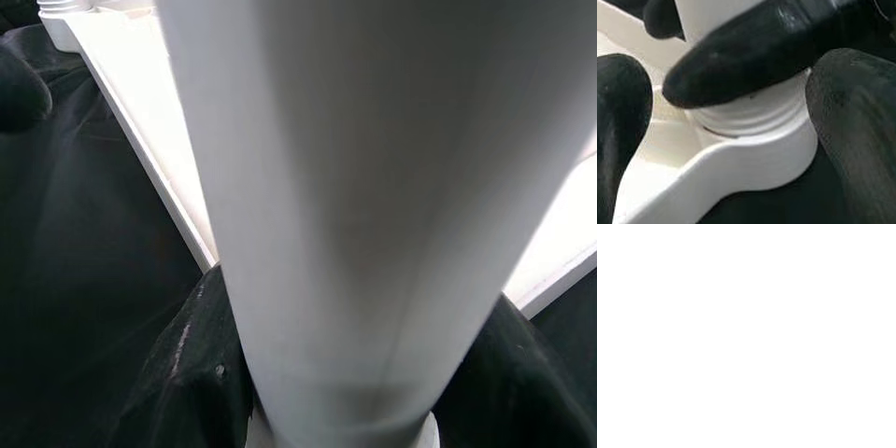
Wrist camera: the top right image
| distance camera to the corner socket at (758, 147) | 0.182 m. |
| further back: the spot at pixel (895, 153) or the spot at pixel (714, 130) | The spot at pixel (714, 130). |
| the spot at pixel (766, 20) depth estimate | 0.147 m. |
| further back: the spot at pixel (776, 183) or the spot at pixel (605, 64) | The spot at pixel (776, 183). |
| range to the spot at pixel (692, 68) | 0.157 m. |
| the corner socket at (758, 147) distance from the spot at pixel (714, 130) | 0.018 m. |
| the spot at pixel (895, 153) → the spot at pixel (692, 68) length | 0.097 m. |
